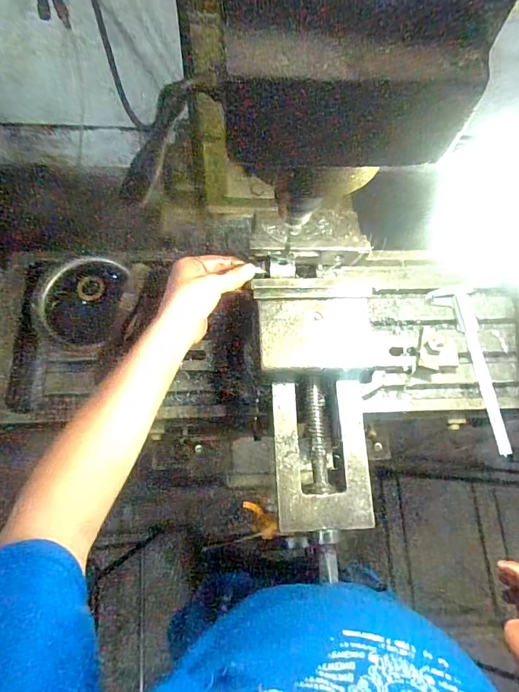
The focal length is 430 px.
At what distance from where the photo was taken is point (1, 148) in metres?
1.593

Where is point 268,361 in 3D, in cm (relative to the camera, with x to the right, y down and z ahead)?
(0.9, 1.6, 42.9)

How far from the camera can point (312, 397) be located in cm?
45.9

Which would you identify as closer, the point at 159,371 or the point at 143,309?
the point at 159,371

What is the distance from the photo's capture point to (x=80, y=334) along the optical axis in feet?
1.675

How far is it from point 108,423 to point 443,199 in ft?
2.153

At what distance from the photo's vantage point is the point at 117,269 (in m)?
0.529

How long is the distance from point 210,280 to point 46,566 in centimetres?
27.6

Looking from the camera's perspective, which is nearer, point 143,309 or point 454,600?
point 143,309

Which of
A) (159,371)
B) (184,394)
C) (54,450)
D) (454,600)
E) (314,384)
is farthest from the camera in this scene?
(454,600)

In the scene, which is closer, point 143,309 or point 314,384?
point 314,384

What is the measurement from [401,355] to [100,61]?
1.236 m

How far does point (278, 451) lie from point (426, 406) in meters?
0.243

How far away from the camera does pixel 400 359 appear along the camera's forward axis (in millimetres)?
535

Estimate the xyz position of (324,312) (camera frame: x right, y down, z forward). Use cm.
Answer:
(8.1, -4.1, 53.8)

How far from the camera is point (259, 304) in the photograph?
1.472ft

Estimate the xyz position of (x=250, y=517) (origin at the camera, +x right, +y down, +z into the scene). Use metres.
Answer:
(-0.015, 0.273, 0.681)

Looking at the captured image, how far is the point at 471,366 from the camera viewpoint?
55.5 centimetres

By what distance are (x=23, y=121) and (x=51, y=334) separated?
1.442 meters

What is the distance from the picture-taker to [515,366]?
1.859ft

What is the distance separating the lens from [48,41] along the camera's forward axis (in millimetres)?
1289

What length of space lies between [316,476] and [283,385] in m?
0.098

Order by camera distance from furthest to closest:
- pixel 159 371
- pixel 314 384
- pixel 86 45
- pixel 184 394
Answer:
pixel 86 45 > pixel 184 394 > pixel 314 384 > pixel 159 371
